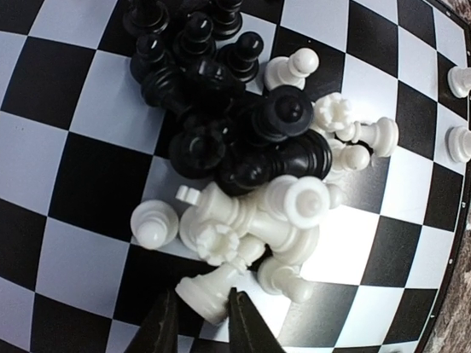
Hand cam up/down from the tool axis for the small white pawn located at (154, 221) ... up
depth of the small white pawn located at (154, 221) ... 0.078 m
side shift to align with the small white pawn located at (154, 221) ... 0.014 m left
